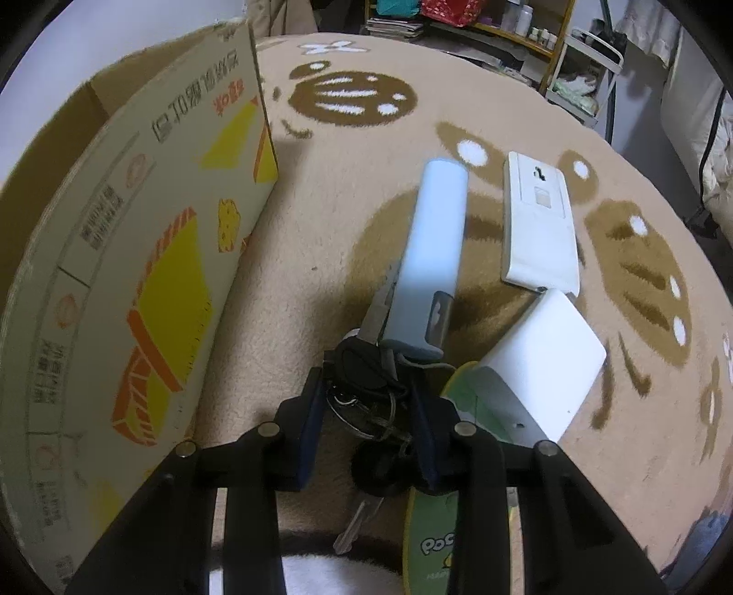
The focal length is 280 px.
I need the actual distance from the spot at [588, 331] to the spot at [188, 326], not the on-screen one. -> 184 millimeters
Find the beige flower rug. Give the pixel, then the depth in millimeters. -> [320, 275], 141 millimeters
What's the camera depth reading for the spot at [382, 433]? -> 113 millimeters
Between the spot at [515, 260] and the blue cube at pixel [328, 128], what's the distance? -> Not in this picture
